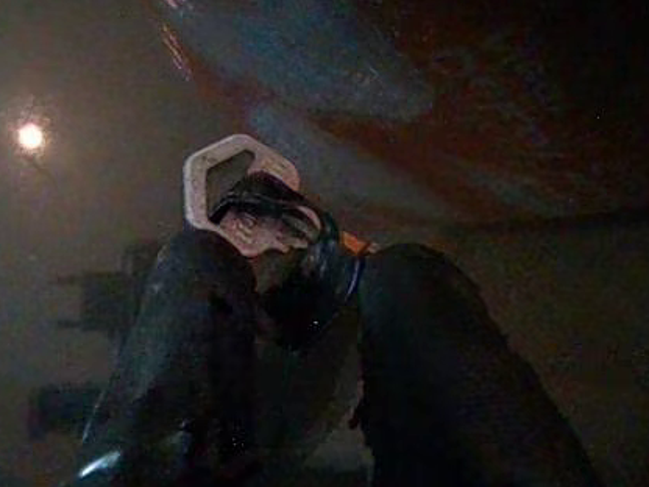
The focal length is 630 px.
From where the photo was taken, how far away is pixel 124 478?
58 mm

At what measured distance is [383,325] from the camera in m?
0.081

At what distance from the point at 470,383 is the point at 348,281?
3.6cm

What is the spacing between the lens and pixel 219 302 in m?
0.075

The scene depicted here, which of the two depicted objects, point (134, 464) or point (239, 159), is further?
point (239, 159)

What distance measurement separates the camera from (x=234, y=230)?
4.12 inches

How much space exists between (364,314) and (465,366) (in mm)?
19

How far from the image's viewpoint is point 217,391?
67 mm

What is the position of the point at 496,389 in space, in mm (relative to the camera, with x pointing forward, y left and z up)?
(69, -18, -15)

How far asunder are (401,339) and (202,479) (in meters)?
0.029

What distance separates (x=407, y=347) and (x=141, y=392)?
0.103 ft

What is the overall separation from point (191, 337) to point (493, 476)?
0.033 metres

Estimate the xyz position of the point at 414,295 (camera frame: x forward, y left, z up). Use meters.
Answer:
(0.081, -0.011, -0.006)

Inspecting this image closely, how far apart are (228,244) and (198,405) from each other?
0.100 ft

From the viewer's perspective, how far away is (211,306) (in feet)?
0.241

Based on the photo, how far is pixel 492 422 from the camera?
0.216 feet

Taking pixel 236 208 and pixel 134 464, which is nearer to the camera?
pixel 134 464

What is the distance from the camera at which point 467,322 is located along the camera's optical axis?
0.254 ft

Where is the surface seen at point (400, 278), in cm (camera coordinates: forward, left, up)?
(8.4, -1.0, -0.4)

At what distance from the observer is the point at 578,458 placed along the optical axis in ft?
0.216

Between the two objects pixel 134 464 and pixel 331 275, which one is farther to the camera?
pixel 331 275
